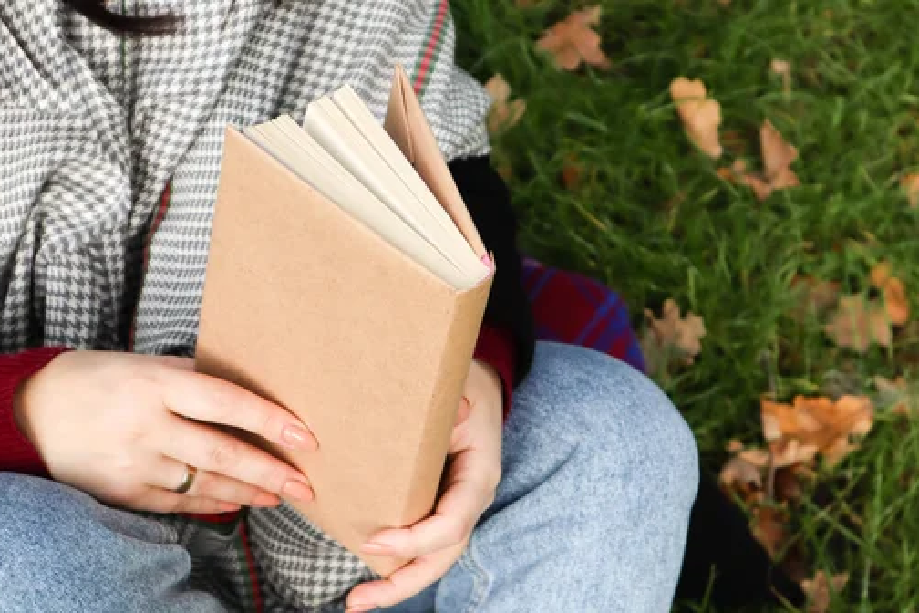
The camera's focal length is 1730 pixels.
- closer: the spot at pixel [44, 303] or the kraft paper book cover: kraft paper book cover
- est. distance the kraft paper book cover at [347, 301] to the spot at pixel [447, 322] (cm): 6.8
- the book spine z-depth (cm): 88.6
